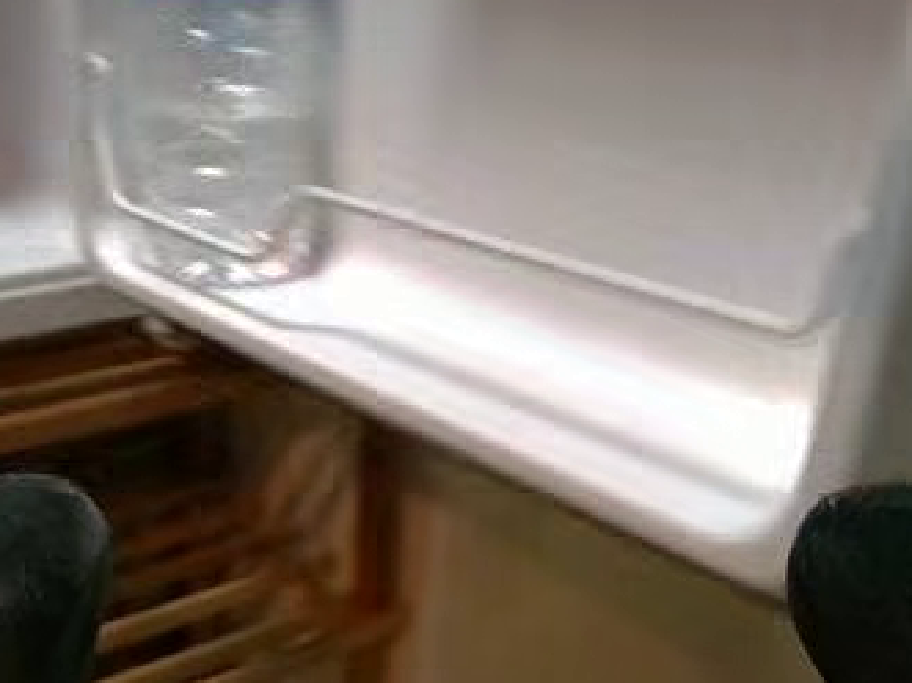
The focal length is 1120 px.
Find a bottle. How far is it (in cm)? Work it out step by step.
Pixel: (221, 23)
Opposite edges: (117, 37), (323, 37)
Span in the image = 323 - 117 = 206 px
Real span ≈ 6.4 cm
Distance from the camera = focal length * real span / span in the image = 1120 * 6.4 / 206 = 34.8 cm
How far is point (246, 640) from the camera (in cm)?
65.4
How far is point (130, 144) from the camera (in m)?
0.358
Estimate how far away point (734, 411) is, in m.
0.243
